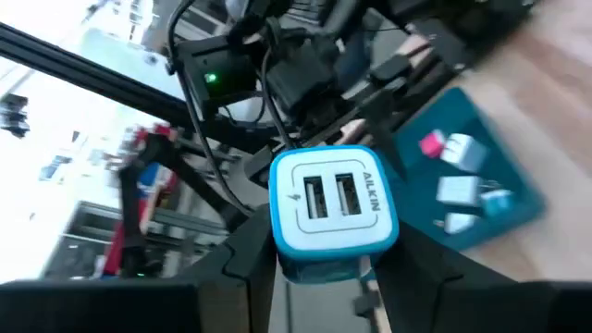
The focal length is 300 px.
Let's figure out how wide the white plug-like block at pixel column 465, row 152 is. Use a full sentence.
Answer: Side to side, the width of the white plug-like block at pixel column 465, row 152 is about 0.051 m.
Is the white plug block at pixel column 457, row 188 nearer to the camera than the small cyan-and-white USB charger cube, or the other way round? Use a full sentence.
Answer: The small cyan-and-white USB charger cube and the white plug block at pixel column 457, row 188 differ in depth, and the closer of them is the small cyan-and-white USB charger cube.
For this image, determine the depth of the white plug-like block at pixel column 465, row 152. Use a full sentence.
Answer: From the viewpoint of this photo, the white plug-like block at pixel column 465, row 152 is 0.380 m away.
